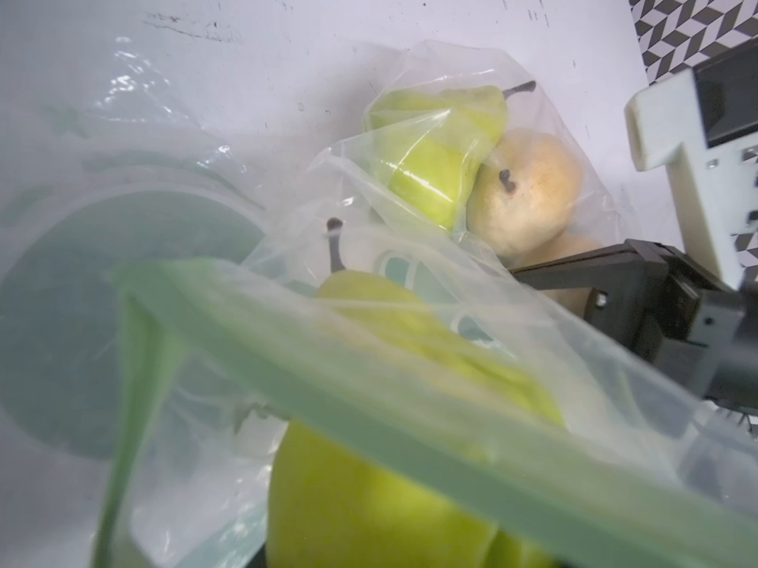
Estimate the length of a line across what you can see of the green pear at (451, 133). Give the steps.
True size ≈ 6.4 cm
Endpoints: (384, 94), (488, 155)
Size in the image = √((488 − 384)² + (155 − 94)²) = 121 px
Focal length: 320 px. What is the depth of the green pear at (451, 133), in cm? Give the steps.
Distance from the camera = focal length × true size ÷ size in the image = 320 × 6.4 ÷ 121 = 16.9 cm
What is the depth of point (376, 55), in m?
0.223
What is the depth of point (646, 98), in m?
0.137
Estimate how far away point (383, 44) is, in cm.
22.8
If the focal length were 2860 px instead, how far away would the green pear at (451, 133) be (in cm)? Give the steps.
Distance from the camera = focal length × true size ÷ size in the image = 2860 × 6.4 ÷ 121 = 151.3 cm
